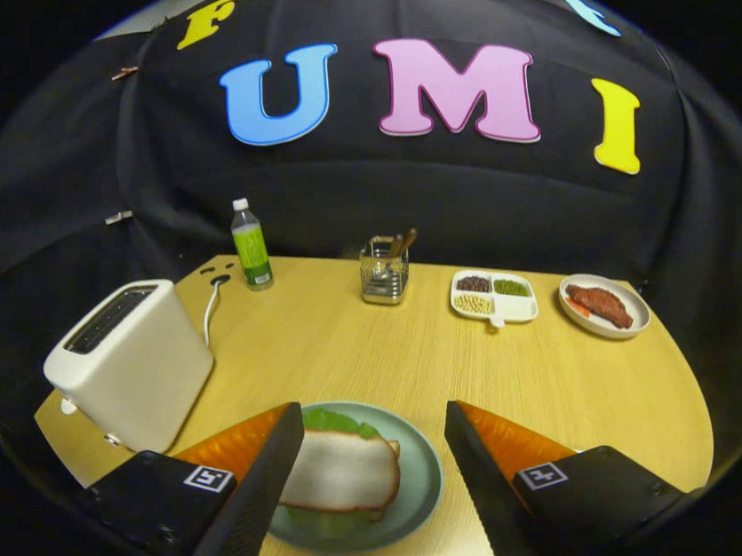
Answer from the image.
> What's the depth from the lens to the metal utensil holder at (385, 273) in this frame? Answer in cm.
50.7 cm.
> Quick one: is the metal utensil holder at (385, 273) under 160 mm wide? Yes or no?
Yes.
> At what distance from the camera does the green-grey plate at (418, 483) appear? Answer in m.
0.212 m.
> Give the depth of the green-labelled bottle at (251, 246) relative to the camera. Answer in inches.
21.3 in.
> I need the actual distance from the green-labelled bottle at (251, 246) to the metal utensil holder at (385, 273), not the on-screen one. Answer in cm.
27.8 cm.
